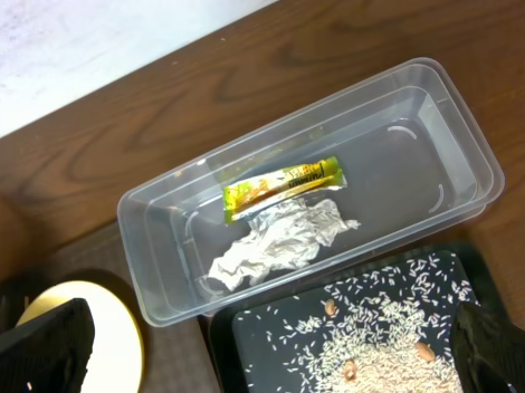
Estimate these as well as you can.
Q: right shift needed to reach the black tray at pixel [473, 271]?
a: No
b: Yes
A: b
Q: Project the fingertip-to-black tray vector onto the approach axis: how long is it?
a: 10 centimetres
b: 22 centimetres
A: b
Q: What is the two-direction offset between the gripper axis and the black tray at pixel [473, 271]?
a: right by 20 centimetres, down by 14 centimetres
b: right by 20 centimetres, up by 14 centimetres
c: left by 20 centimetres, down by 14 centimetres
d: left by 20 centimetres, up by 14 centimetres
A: a
